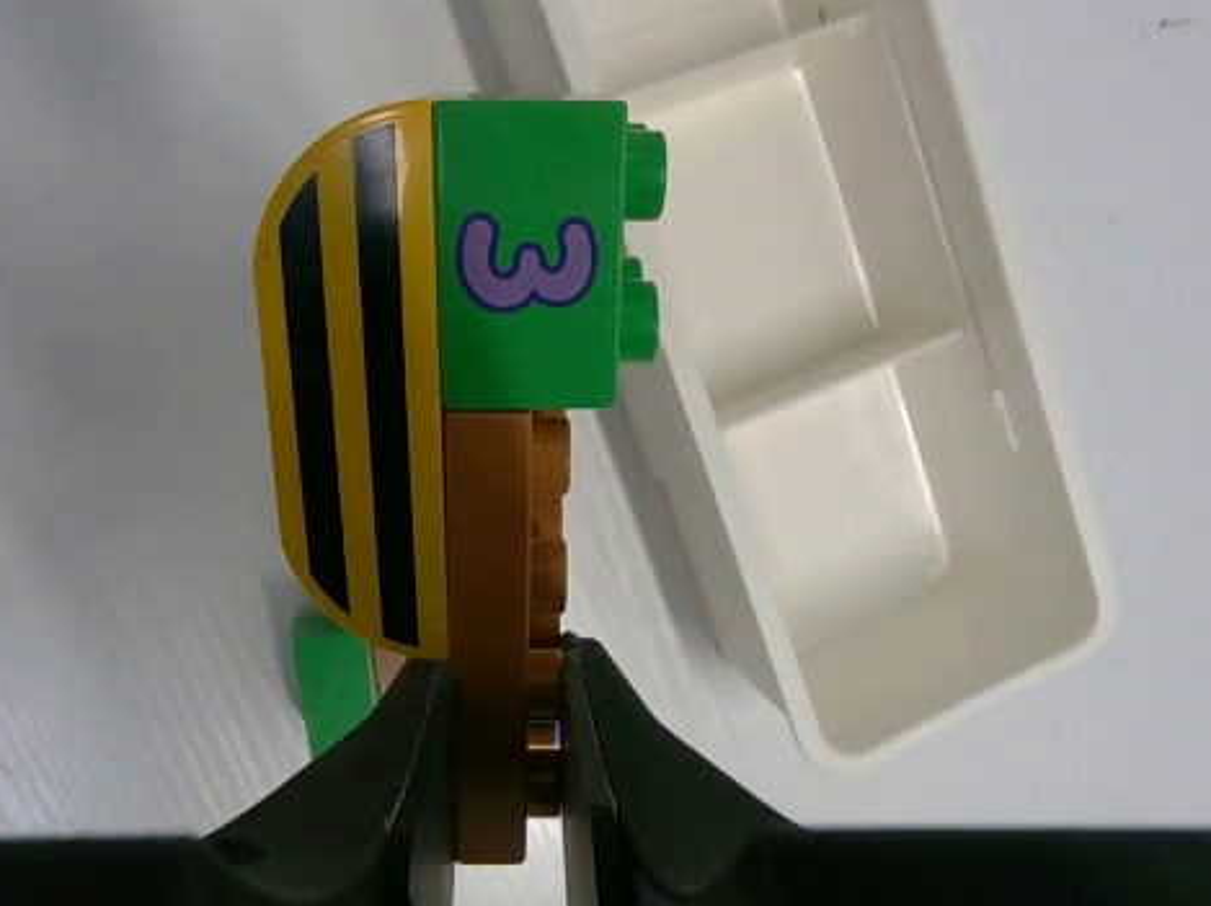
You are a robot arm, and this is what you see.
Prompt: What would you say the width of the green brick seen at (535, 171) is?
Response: about 1.9 centimetres

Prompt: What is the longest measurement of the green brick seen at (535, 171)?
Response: about 3.1 centimetres

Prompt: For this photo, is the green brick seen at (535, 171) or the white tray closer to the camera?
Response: the green brick

